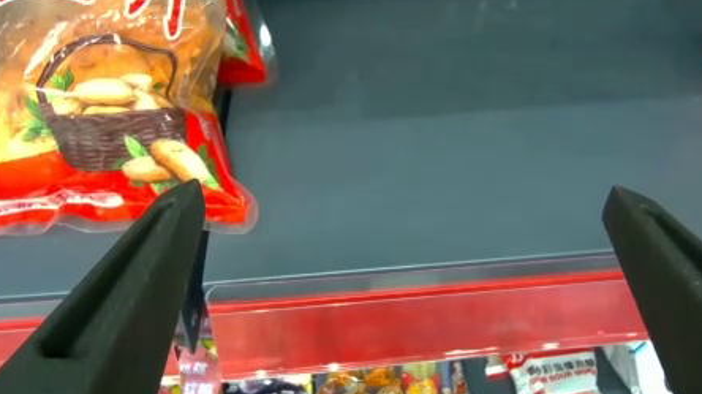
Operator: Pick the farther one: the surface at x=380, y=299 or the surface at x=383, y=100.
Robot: the surface at x=383, y=100
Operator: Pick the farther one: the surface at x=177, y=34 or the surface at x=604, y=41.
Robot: the surface at x=604, y=41
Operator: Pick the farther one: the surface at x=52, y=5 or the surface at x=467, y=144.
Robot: the surface at x=467, y=144
